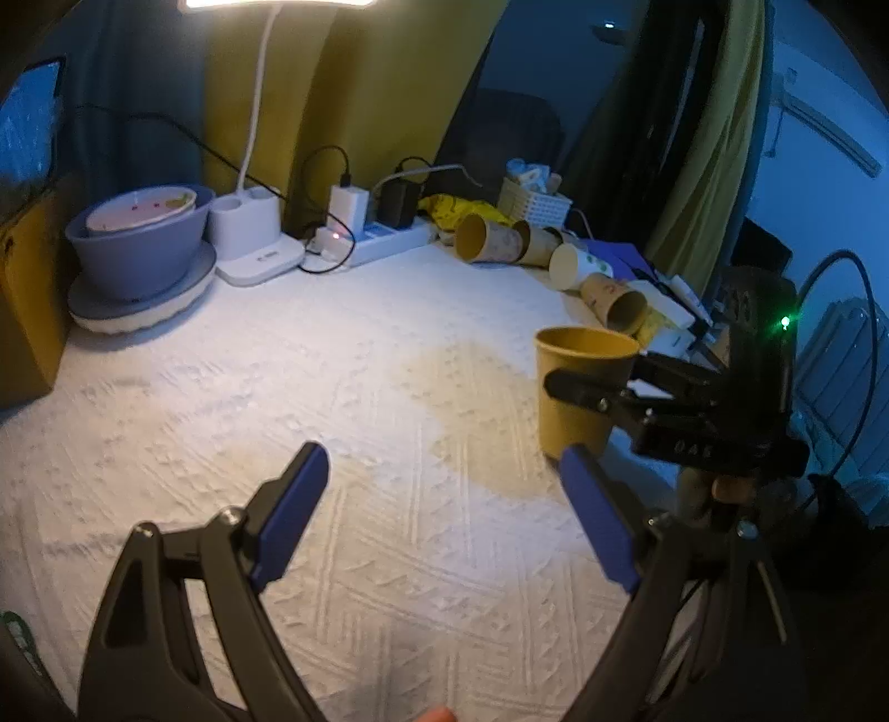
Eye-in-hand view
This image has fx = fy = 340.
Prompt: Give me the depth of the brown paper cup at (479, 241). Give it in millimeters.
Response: 481 millimeters

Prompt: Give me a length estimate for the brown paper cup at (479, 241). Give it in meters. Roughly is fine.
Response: 0.10 meters

